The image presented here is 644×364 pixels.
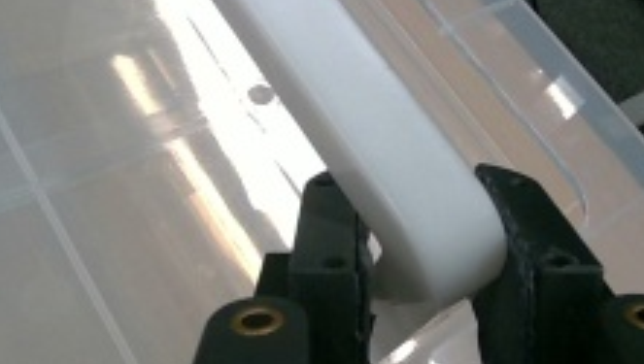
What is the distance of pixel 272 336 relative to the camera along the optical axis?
0.069 metres

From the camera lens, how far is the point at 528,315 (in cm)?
7.6

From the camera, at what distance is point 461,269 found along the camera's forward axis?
0.086 metres

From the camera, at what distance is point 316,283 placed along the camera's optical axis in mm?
77

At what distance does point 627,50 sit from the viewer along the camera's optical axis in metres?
1.517

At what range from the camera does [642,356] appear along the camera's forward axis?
0.063 m

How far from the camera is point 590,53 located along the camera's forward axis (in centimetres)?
147.7

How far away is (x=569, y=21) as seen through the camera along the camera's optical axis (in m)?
1.514

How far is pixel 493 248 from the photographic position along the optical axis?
3.44 inches

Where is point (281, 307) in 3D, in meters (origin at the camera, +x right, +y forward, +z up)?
(-0.005, 0.073, -0.014)
